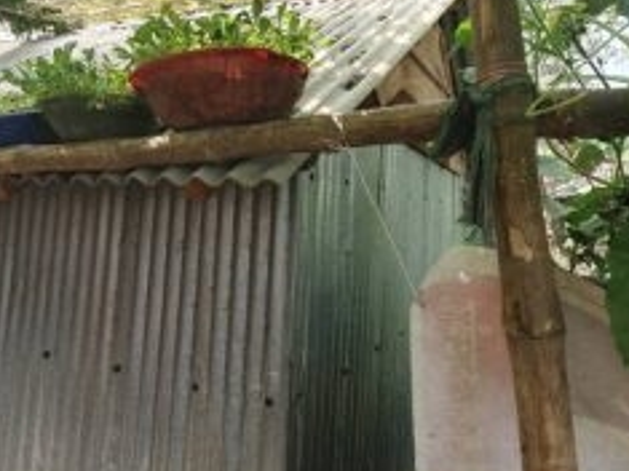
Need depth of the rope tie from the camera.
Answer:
111.5 cm
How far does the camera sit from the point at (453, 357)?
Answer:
126.6 cm
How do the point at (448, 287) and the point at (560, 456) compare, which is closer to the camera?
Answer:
The point at (560, 456)
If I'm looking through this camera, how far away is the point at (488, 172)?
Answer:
111.1 cm
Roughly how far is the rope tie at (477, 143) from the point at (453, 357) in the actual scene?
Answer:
36.5 cm
